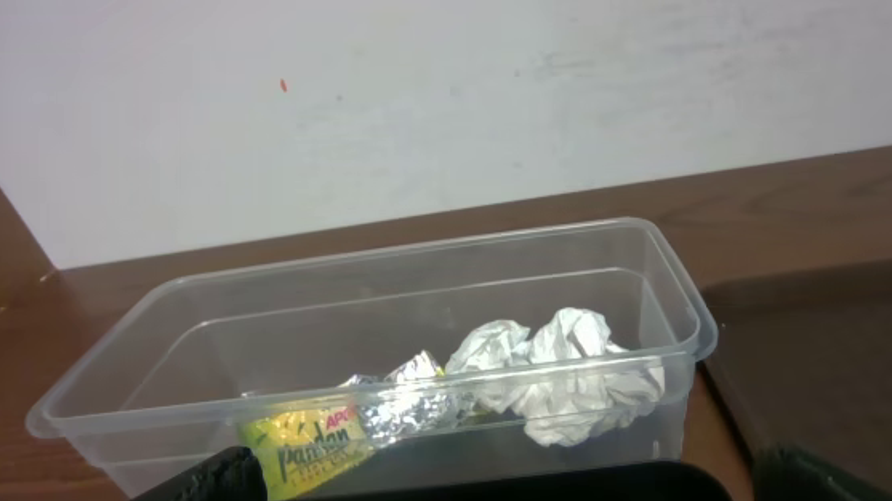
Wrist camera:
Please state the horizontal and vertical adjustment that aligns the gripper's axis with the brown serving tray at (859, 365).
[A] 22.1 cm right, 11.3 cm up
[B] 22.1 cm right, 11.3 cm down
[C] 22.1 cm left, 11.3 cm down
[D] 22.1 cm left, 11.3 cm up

[B] 22.1 cm right, 11.3 cm down

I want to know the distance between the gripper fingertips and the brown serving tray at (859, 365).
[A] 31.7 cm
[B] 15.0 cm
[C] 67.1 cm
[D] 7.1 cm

[A] 31.7 cm

